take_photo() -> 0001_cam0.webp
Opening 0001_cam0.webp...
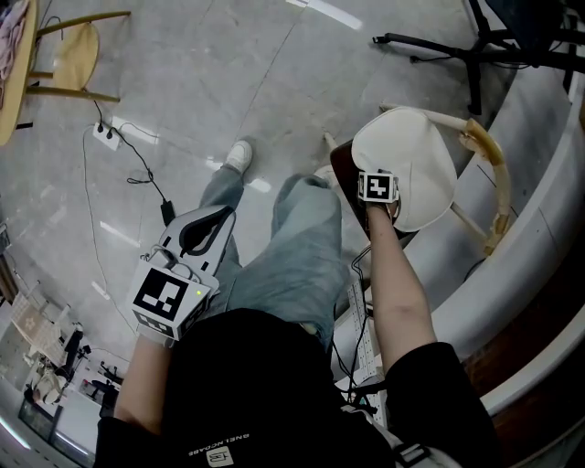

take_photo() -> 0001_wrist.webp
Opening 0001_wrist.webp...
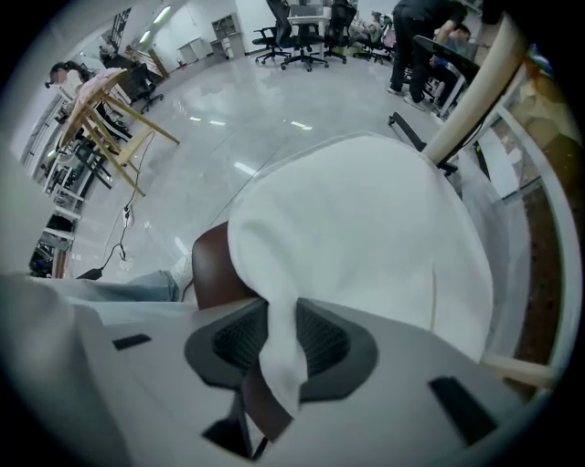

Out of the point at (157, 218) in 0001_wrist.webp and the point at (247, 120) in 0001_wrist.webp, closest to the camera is the point at (157, 218) in 0001_wrist.webp.
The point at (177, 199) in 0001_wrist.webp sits seventy-one centimetres from the camera.
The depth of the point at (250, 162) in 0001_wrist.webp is seventy centimetres.
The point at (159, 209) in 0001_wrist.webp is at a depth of seventy-one centimetres.
